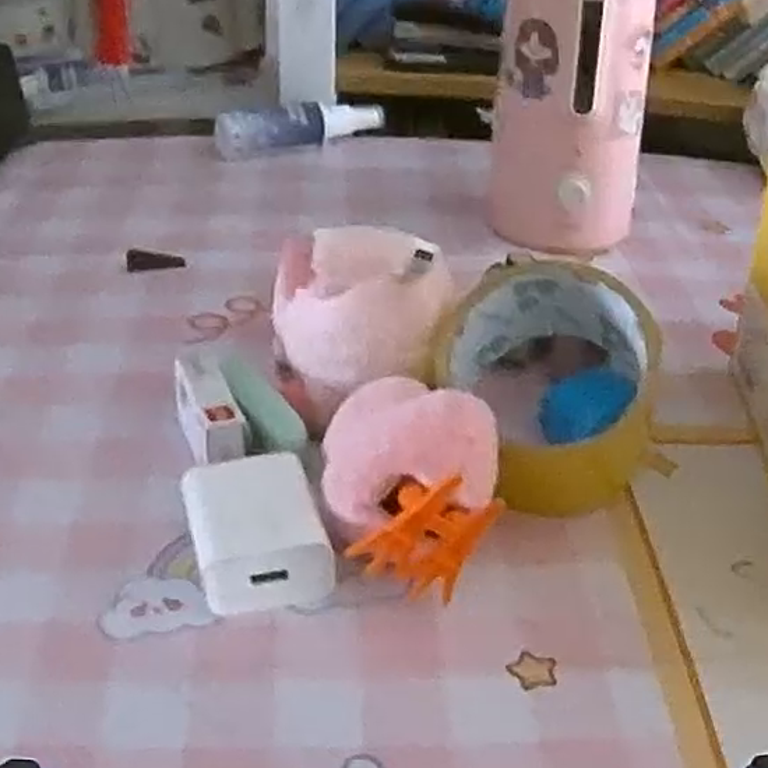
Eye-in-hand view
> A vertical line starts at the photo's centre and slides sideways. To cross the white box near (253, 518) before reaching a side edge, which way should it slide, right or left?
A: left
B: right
A
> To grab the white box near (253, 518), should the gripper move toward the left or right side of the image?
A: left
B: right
A
